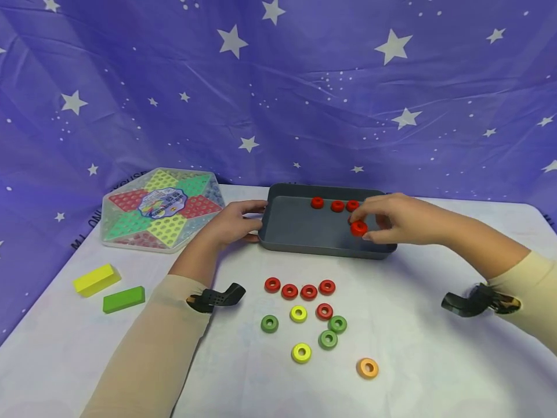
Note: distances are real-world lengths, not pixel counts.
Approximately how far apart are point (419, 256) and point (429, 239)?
0.690 ft

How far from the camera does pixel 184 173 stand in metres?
0.69

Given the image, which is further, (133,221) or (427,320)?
(133,221)

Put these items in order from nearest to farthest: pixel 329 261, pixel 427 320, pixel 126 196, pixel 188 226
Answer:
pixel 427 320 → pixel 329 261 → pixel 188 226 → pixel 126 196

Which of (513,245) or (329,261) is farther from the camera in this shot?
(329,261)

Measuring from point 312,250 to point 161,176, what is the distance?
0.43 m

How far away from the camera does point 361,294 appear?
0.46 m

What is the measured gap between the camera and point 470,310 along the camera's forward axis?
332 millimetres

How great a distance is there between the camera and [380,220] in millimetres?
431

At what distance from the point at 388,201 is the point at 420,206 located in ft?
0.14

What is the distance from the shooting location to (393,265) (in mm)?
512

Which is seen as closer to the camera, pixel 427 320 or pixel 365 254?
pixel 427 320

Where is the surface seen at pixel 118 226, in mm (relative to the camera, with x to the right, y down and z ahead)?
(-335, 40, 576)

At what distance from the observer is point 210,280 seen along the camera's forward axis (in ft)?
1.45

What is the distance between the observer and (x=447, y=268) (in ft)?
1.64

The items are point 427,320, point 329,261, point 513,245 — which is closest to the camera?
point 513,245

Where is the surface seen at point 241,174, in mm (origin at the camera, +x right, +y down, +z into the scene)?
(-89, -92, 646)

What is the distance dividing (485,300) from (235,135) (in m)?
0.51

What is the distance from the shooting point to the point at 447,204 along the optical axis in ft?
2.03

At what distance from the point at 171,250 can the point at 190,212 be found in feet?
0.37

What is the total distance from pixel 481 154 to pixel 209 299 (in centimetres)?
57.0

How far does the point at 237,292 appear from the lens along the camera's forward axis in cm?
41.4

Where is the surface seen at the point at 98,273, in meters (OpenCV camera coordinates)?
(-0.315, 0.125, 0.482)
